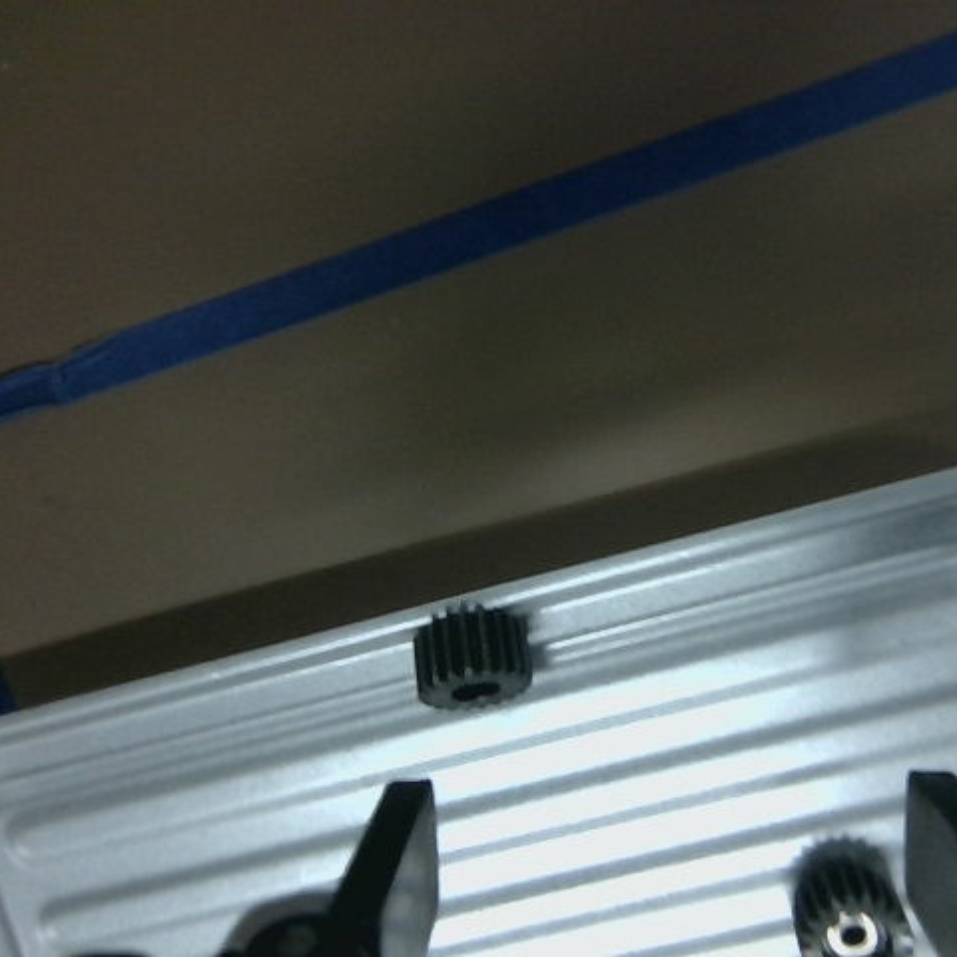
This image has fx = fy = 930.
### If the image centre were the origin and the x-axis pointed left, would the ribbed metal tray at pixel <742, 688>'s x value be negative or positive?
negative

### To tow the ribbed metal tray at pixel <742, 688> closer to the centre of the photo, which side of it should the rope be tied to, left or right?
left

